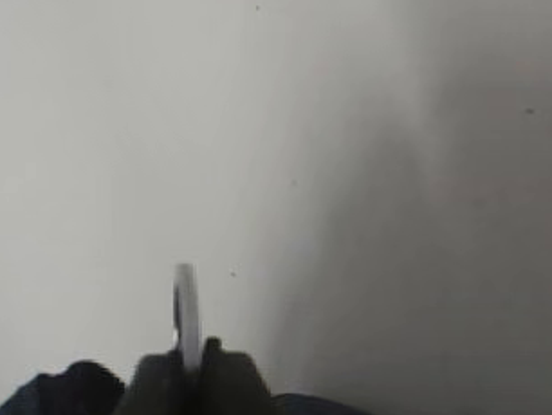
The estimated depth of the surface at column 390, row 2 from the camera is 0.194 m.
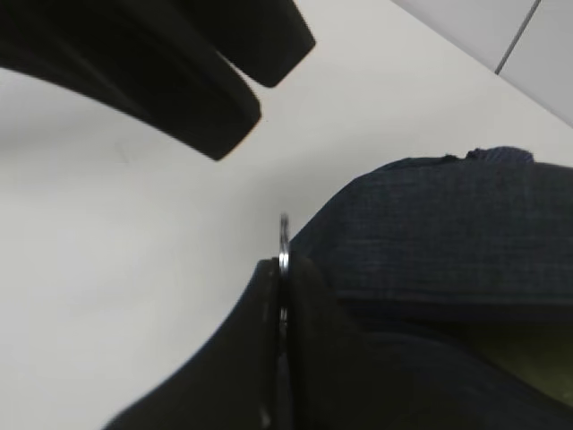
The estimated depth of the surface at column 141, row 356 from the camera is 0.295 m.
